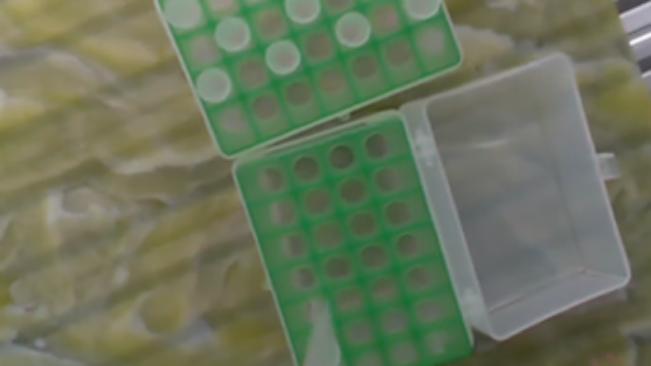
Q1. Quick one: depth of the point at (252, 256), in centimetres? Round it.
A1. about 54 centimetres

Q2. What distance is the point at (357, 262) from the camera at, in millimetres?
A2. about 401 millimetres

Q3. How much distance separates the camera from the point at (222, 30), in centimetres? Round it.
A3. about 37 centimetres

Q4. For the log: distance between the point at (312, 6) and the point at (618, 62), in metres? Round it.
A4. about 0.24 metres

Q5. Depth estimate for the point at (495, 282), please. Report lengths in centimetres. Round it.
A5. about 54 centimetres

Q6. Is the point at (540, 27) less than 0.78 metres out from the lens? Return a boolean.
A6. true

